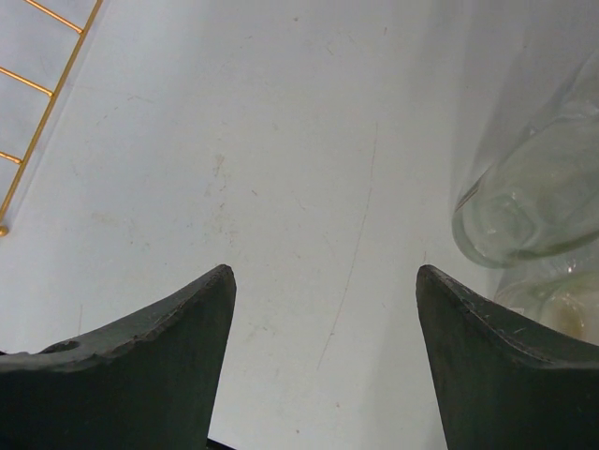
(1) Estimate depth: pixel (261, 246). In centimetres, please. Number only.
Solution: 42.1
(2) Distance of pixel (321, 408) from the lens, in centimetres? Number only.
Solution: 38.0
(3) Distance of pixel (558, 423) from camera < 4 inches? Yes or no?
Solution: yes
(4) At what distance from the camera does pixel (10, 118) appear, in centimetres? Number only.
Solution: 49.9
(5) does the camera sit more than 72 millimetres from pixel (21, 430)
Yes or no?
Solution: no
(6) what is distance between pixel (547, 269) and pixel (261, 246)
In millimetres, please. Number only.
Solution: 273
